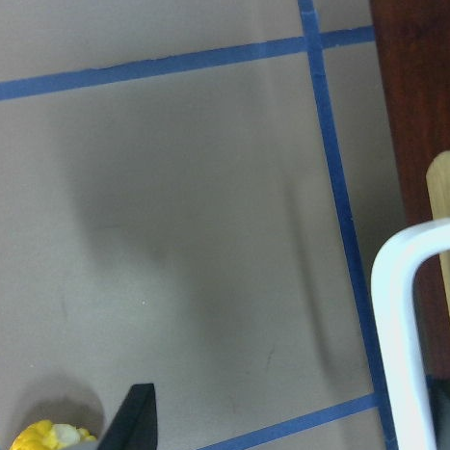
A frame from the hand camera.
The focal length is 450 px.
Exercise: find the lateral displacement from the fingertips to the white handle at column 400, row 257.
The left-right offset of the white handle at column 400, row 257 with respect to the end effector is 1.2 inches right.
